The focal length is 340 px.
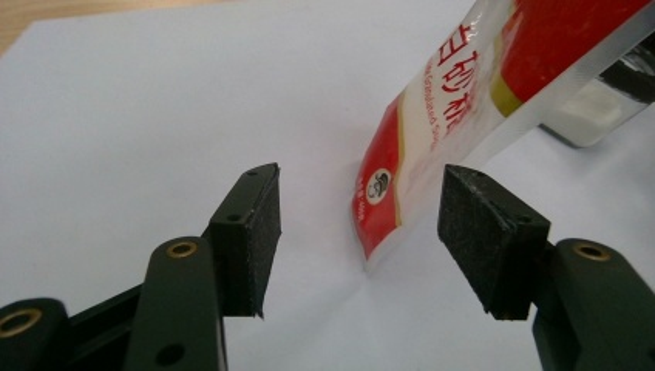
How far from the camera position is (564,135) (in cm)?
32.3

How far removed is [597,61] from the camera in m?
0.084

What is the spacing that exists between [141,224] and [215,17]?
207 mm

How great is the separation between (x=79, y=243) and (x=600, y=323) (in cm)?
21.8

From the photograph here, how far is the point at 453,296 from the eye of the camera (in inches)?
8.54

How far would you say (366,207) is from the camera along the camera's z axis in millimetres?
201

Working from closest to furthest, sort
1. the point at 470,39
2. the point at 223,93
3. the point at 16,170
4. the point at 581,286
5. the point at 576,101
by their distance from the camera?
the point at 581,286 < the point at 470,39 < the point at 16,170 < the point at 223,93 < the point at 576,101

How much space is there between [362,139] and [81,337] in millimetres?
228

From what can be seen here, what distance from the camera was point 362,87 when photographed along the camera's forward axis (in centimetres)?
30.3

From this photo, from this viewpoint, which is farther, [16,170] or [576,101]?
[576,101]

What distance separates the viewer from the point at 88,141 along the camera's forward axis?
0.210 meters

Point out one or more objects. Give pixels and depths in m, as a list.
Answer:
- pouch (433,147): 0.161 m

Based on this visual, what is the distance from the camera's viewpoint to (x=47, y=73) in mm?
229

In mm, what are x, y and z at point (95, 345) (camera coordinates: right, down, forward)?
(-43, 30, 62)

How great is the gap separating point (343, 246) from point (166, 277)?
158 mm

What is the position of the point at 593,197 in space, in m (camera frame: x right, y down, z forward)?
(0.246, 0.011, 0.307)

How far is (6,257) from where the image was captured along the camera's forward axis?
170 millimetres
